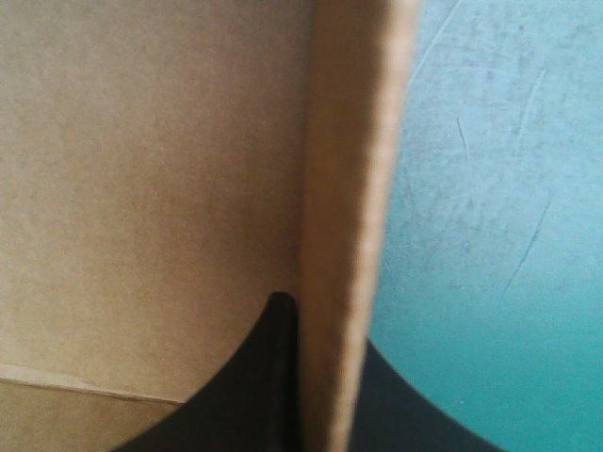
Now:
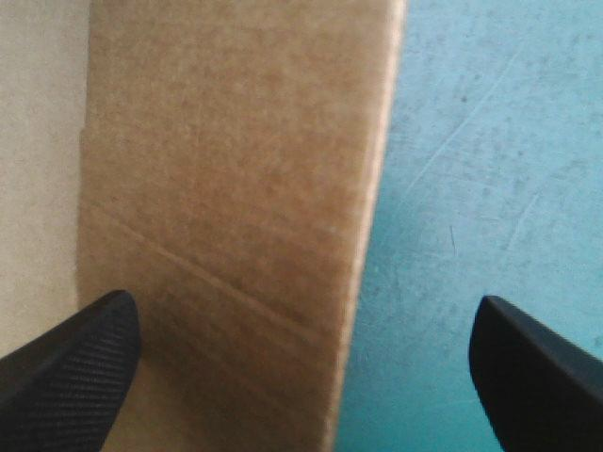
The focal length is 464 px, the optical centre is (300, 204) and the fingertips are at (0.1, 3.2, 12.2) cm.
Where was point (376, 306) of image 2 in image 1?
[390, 214]
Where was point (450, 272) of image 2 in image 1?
[463, 166]
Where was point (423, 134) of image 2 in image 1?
[417, 23]
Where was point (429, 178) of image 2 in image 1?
[428, 71]
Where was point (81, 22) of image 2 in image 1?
out of view
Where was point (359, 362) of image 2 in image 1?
[382, 272]
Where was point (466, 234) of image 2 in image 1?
[475, 123]
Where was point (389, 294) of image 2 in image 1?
[402, 199]
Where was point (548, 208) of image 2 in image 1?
[558, 82]
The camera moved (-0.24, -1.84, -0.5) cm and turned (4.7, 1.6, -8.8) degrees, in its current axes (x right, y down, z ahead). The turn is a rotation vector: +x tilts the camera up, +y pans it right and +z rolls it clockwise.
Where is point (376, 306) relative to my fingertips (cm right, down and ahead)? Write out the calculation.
Match in image 1: (390, 214)
Lens distortion: small
Corrected for the turn = (390, 214) rotated by (-4.7, -1.6, 8.8) degrees = (372, 265)
Parallax in y = 265 − 306 = -41 px
Pixels from centre = 265 − 204 = 61 px
Depth = (focal length × move down − pixels from centre × move ahead) ÷ parallax = (464 × (-1.84) − 61 × (-0.5)) ÷ (-41) = (-853.76 − (-30.5)) ÷ (-41) = -823.26 ÷ (-41) = 20.1 cm
Right of the camera = (x − centre x) × depth ÷ focal length = (376 − 300) × 20.1 ÷ 464 = 3.3 cm
Down from the camera = (y − centre y) × depth ÷ focal length = (306 − 204) × 20.1 ÷ 464 = 4.4 cm
From the fingertips = (right, down, depth) − fingertips = (3.3, 4.4, 20.1) − (0.1, 3.2, 12.2) = (3.2, 1.2, 7.9) cm
Between the fingers? no
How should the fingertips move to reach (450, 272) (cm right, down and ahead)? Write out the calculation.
Match in image 1: (463, 166)
Lens distortion: small
Corrected for the turn = (463, 166) rotated by (-4.7, -1.6, 8.8) degrees = (449, 228)
Parallax in y = 228 − 272 = -44 px
Pixels from centre = 228 − 204 = 24 px
Depth = (focal length × move down − pixels from centre × move ahead) ÷ parallax = (464 × (-1.84) − 24 × (-0.5)) ÷ (-44) = (-853.76 − (-12)) ÷ (-44) = -841.76 ÷ (-44) = 19.1 cm
Right of the camera = (x − centre x) × depth ÷ focal length = (450 − 300) × 19.1 ÷ 464 = 6.2 cm
Down from the camera = (y − centre y) × depth ÷ focal length = (272 − 204) × 19.1 ÷ 464 = 2.8 cm
From the fingertips = (right, down, depth) − fingertips = (6.2, 2.8, 19.1) − (0.1, 3.2, 12.2) = (6.1, -0.4, 6.9) cm
Between the fingers? no
